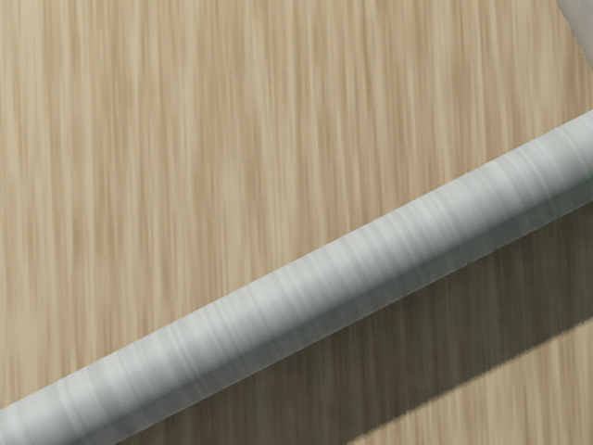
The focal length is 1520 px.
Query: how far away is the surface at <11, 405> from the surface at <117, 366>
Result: 3.5 centimeters.
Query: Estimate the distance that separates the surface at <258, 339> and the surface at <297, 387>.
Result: 3.1 centimeters.
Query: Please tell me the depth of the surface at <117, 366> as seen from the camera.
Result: 45.4 centimeters.
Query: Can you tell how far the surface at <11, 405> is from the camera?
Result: 46.0 centimeters.
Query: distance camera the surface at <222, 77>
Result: 48.4 centimeters.
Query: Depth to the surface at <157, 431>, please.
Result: 47.5 centimeters.
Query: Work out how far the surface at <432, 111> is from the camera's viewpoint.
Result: 48.4 centimeters.
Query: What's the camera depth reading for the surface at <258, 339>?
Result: 45.3 centimeters.
